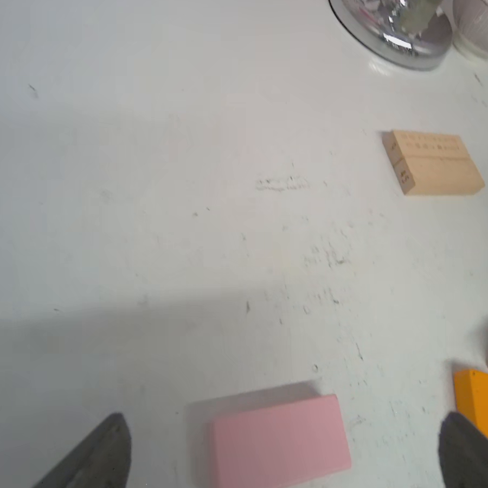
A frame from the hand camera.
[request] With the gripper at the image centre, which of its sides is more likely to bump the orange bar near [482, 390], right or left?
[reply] right
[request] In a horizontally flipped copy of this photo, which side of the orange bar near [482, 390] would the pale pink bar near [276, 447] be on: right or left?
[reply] right
